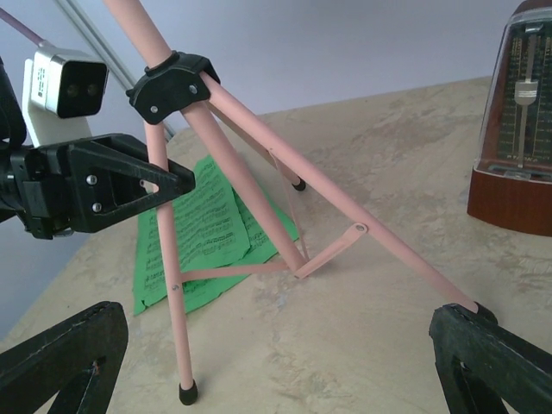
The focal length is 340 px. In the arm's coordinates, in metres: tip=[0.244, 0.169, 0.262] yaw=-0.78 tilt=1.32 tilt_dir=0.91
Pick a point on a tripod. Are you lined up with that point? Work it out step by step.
Tripod: at (194, 92)
Where the gripper would land, going straight down: below the image
Offset right in the image ≈ -0.052 m
Offset up in the image ≈ 0.162 m
Image right, in the arm's axes = (cos(yaw), sin(yaw)) = (cos(-0.78), sin(-0.78)) = (0.711, -0.703)
Image up, in the arm's axes = (-sin(yaw), cos(yaw)) = (0.703, 0.711)
Move = offset right × image right + offset up × image up = -0.052 × (0.711, -0.703) + 0.162 × (0.703, 0.711) = (0.077, 0.152) m
New position = tip + move = (0.244, 0.169) + (0.077, 0.152) = (0.321, 0.321) m
Distance to move = √(0.077² + 0.152²) = 0.170 m
Lined up (within 0.02 m)? 0.170 ≥ 0.02, so no
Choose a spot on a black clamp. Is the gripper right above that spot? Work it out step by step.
Black clamp: at (173, 85)
Where the gripper would land, going straight down: below the image
Offset right in the image ≈ -0.062 m
Offset up in the image ≈ 0.164 m
Image right, in the arm's axes = (cos(yaw), sin(yaw)) = (cos(-0.78), sin(-0.78)) = (0.711, -0.703)
Image up, in the arm's axes = (-sin(yaw), cos(yaw)) = (0.703, 0.711)
Move = offset right × image right + offset up × image up = -0.062 × (0.711, -0.703) + 0.164 × (0.703, 0.711) = (0.071, 0.160) m
New position = tip + move = (0.244, 0.169) + (0.071, 0.160) = (0.315, 0.329) m
Distance to move = √(0.071² + 0.160²) = 0.175 m
Lined up (within 0.02 m)? 0.175 ≥ 0.02, so no
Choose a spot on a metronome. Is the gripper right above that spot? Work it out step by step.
Metronome: at (511, 185)
Where the gripper would land, going straight down: below the image
Offset right in the image ≈ 0.151 m
Offset up in the image ≈ 0.199 m
Image right, in the arm's axes = (cos(yaw), sin(yaw)) = (cos(-0.78), sin(-0.78)) = (0.711, -0.703)
Image up, in the arm's axes = (-sin(yaw), cos(yaw)) = (0.703, 0.711)
Move = offset right × image right + offset up × image up = 0.151 × (0.711, -0.703) + 0.199 × (0.703, 0.711) = (0.247, 0.035) m
New position = tip + move = (0.244, 0.169) + (0.247, 0.035) = (0.491, 0.204) m
Distance to move = √(0.247² + 0.035²) = 0.249 m
Lined up (within 0.02 m)? 0.249 ≥ 0.02, so no
